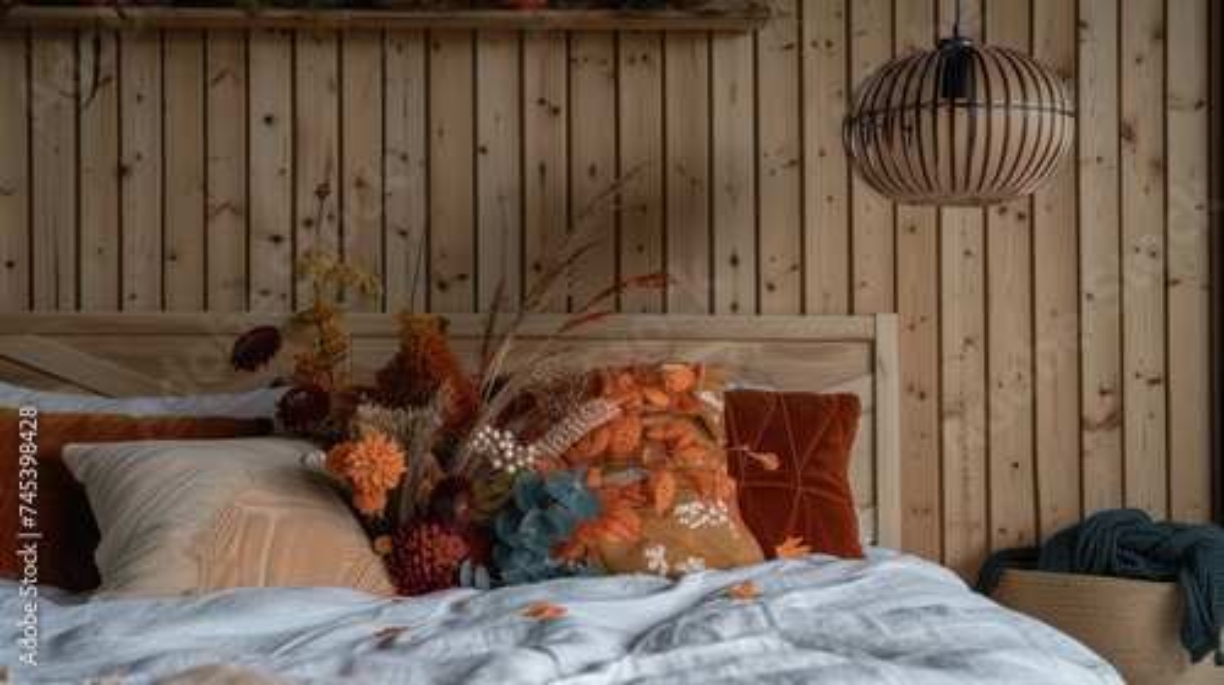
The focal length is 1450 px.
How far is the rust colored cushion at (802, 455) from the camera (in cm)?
281.6
